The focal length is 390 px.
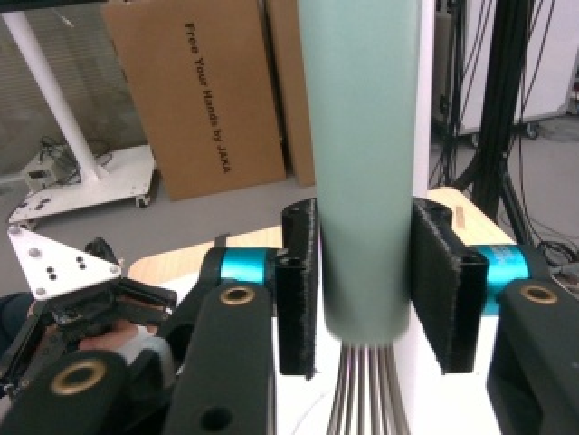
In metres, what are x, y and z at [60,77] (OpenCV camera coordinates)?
(-1.313, -0.811, 2.373)

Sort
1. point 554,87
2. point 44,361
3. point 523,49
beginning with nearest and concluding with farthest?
1. point 44,361
2. point 523,49
3. point 554,87

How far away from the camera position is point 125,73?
70.04 inches

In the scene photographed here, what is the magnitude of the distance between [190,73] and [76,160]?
100.0cm

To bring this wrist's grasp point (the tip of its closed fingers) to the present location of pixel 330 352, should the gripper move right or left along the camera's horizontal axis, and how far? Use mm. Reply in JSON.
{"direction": "right", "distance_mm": 29}

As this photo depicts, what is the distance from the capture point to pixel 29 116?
96.74 inches

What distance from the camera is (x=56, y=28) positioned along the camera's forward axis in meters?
2.243

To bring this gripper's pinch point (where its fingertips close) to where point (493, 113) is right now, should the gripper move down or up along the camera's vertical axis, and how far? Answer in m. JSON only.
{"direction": "up", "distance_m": 0.355}

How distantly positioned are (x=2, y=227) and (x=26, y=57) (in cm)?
88.4

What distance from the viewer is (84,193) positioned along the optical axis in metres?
2.213

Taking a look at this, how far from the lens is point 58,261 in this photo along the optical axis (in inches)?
12.79

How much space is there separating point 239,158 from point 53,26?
127.6 cm

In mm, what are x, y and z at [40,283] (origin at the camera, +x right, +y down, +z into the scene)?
(-191, 51, 319)

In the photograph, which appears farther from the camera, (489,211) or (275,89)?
(275,89)

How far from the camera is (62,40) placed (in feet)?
7.480

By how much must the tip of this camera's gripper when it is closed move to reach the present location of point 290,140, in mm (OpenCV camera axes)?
(-8, -385, 1833)

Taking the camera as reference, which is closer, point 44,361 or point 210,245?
point 44,361

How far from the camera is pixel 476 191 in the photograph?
139.4 centimetres

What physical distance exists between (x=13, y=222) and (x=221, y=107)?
1168mm

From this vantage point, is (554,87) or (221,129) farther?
(554,87)

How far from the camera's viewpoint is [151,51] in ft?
5.727

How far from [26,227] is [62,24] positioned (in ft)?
3.660

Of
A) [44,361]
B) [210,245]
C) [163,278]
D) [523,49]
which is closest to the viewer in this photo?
[44,361]

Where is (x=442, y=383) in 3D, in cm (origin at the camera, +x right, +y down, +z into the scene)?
(15.4, 16.7, 38.3)

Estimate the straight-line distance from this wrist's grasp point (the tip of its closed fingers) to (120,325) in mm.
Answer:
337

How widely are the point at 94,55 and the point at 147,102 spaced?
0.781 m

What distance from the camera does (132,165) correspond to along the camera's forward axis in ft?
7.897
